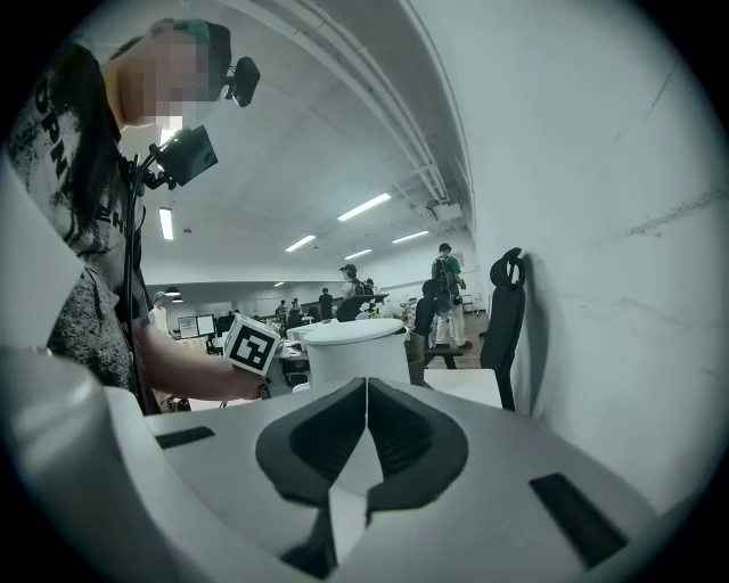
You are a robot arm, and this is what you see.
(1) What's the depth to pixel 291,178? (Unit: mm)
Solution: 2934 millimeters
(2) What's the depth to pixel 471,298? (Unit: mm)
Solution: 5450 millimeters
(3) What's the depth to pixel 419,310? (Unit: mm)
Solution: 1663 millimeters
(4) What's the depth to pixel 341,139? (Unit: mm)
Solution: 2255 millimeters
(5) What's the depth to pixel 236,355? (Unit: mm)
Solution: 197 millimeters
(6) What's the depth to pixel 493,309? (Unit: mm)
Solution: 844 millimeters
